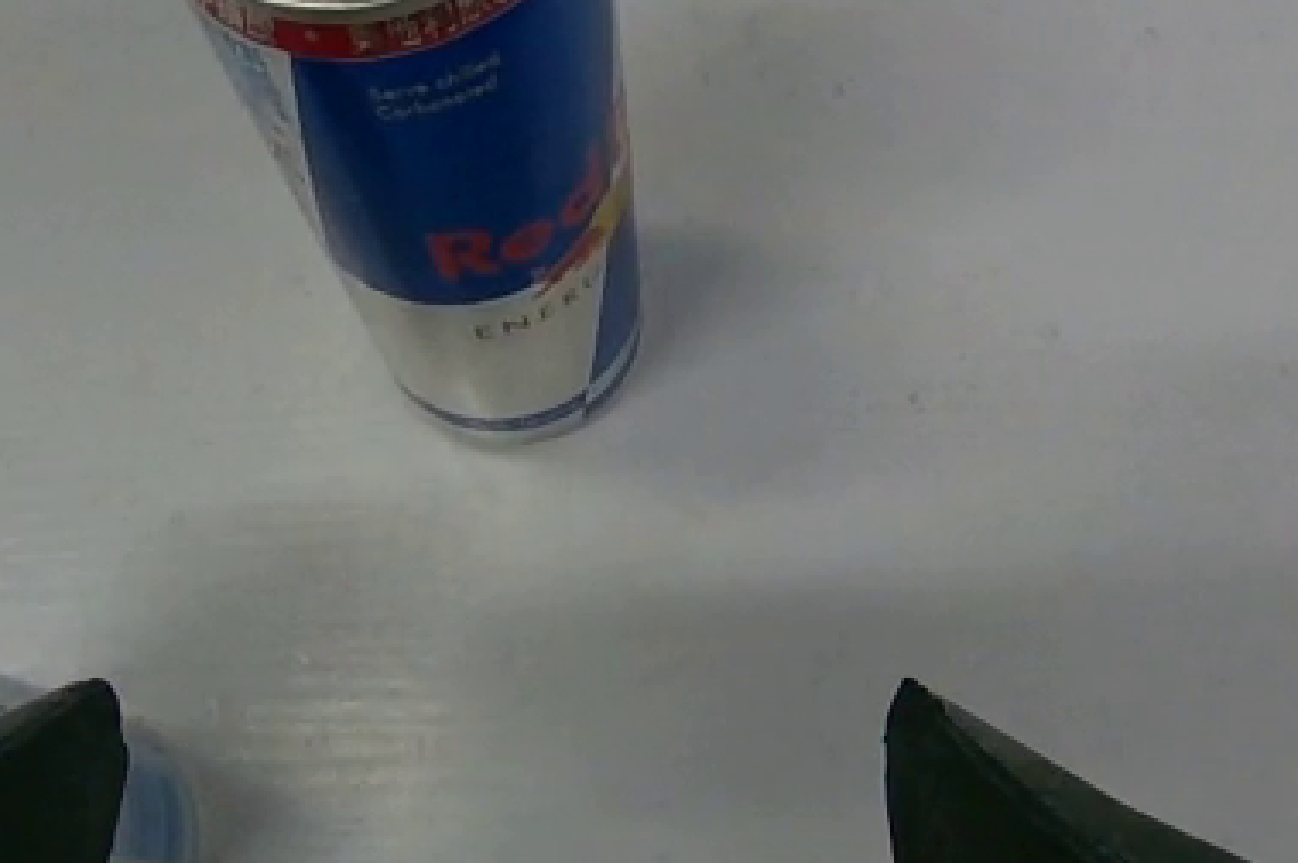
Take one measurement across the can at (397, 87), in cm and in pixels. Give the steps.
Physical span ≈ 4.8 cm
Opposite edges: (245, 101), (617, 68)
Apparent span = √((617 − 245)² + (101 − 68)²) = 373 px
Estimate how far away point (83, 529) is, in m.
0.276
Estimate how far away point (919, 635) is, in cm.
25.1
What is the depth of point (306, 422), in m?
0.277
